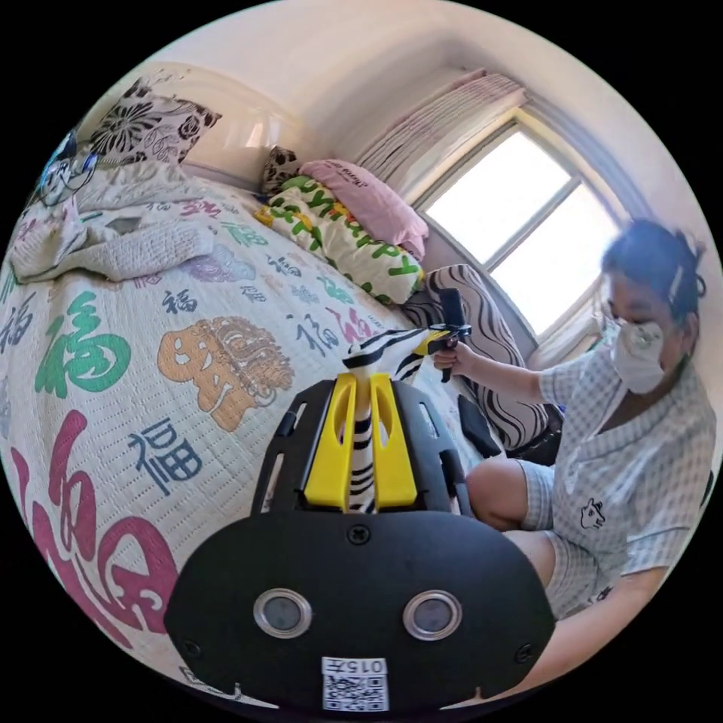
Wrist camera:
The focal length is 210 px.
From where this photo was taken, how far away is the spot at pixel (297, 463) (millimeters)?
About 69 millimeters
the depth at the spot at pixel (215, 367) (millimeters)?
About 240 millimeters
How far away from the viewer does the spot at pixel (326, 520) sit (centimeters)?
About 4.8 centimeters
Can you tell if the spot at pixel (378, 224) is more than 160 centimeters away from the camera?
No
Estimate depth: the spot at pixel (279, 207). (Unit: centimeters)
About 76.6 centimeters
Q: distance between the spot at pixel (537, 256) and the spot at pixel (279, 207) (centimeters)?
About 179.2 centimeters
